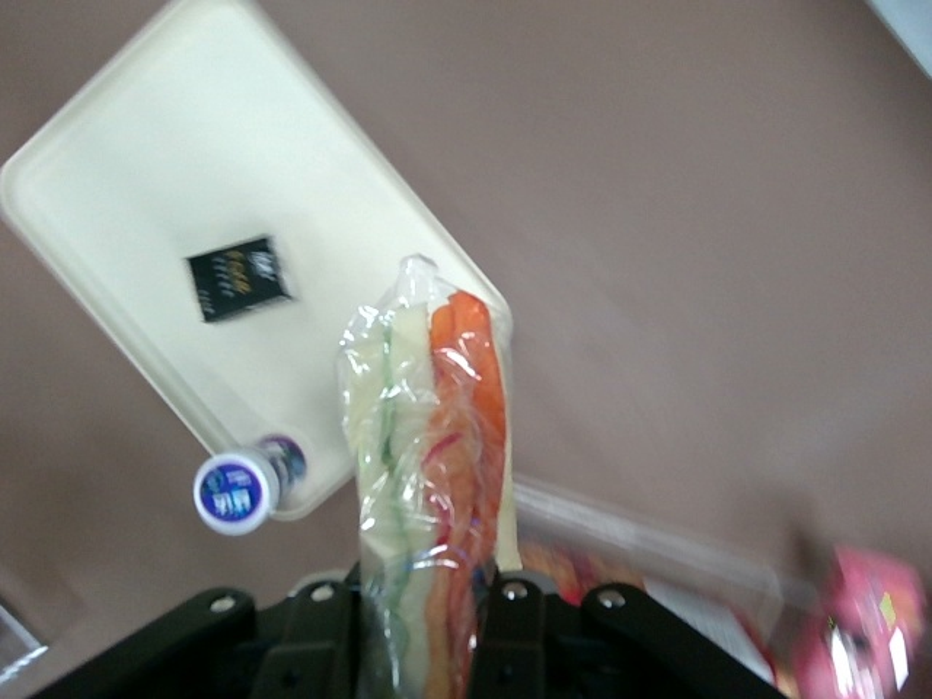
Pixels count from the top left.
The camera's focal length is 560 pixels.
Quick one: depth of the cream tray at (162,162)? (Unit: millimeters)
approximately 465 millimeters
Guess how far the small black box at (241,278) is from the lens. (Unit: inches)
approximately 17.3 inches
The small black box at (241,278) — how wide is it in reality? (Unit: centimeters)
approximately 6.9 centimeters
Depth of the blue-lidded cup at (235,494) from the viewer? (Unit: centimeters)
approximately 38.8 centimeters
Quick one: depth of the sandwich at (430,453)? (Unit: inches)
approximately 5.4 inches
